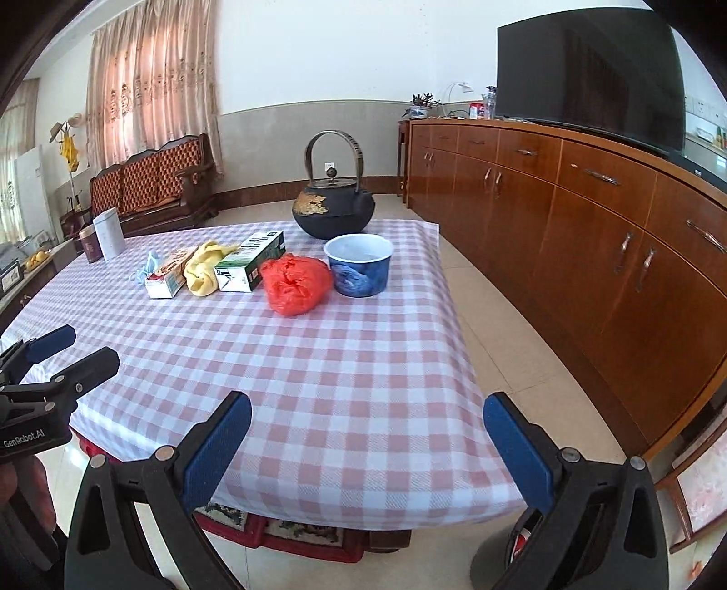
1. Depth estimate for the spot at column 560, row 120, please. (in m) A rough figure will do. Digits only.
0.79
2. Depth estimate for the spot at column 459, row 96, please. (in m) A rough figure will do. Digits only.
1.67
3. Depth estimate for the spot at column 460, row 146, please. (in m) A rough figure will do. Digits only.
1.25
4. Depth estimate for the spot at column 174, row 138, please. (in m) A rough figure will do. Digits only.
1.80
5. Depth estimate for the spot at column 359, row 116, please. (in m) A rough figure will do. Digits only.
2.10
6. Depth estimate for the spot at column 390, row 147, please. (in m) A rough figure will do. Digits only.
2.33
